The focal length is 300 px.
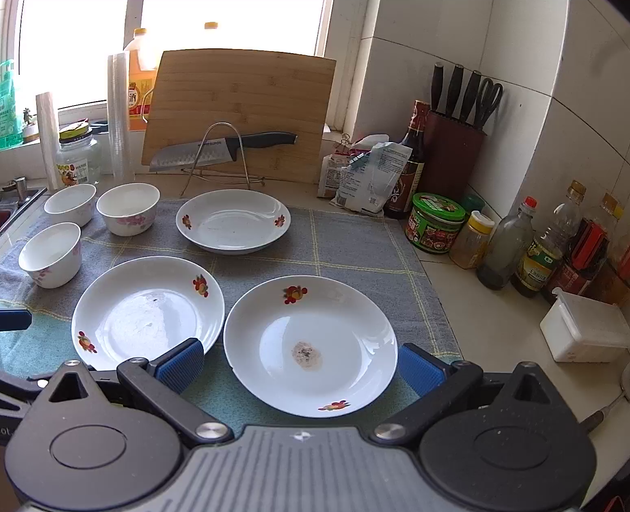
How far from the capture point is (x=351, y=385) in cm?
28.2

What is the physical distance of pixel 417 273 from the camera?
0.464m

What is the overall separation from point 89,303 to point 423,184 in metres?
0.600

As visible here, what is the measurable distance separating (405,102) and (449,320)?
45.4 centimetres

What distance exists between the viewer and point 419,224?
0.512 m

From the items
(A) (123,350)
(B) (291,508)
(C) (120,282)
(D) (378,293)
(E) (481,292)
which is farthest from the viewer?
(E) (481,292)

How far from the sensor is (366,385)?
0.275m

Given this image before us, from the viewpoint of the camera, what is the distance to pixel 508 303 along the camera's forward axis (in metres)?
0.450

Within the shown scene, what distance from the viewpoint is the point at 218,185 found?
0.592 m

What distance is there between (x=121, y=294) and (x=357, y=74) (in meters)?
0.630

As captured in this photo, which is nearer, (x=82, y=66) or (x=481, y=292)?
(x=481, y=292)

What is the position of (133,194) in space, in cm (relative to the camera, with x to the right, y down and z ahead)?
(-31.0, -11.0, 44.6)

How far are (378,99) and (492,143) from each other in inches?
9.85

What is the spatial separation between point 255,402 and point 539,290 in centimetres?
54.4

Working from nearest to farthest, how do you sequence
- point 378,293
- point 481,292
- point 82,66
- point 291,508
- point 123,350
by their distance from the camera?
point 291,508
point 123,350
point 378,293
point 481,292
point 82,66

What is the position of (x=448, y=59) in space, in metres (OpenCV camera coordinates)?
(0.290, -0.426, 0.501)

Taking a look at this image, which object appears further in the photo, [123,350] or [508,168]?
[508,168]

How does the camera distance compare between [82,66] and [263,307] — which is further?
[82,66]

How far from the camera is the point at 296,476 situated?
0.042m

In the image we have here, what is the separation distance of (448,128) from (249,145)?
1.229 feet

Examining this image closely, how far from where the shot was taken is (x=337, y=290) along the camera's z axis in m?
0.365

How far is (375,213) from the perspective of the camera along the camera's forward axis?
1.897 feet

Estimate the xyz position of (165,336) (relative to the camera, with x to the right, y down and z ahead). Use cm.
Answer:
(-16.2, 8.7, 29.1)
